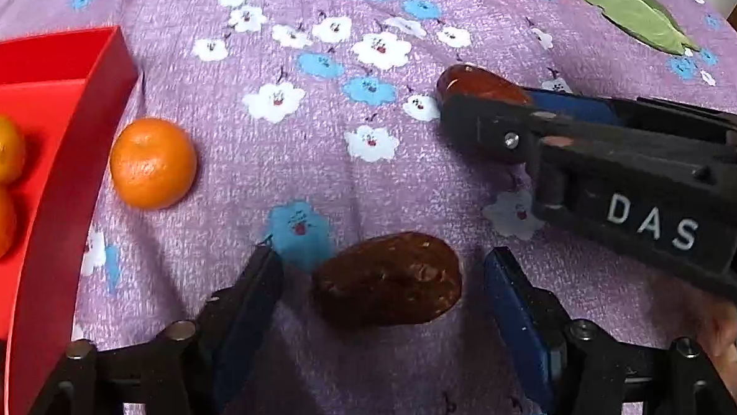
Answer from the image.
A person facing the same way as the camera: which side of the orange seen at column 151, row 161 is the wrinkled brown date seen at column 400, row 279 on for them, left or right?
right

If this photo were printed on clear film and viewed from the back, would the wrinkled brown date be on the left or right of the orange seen at column 151, row 161?
left

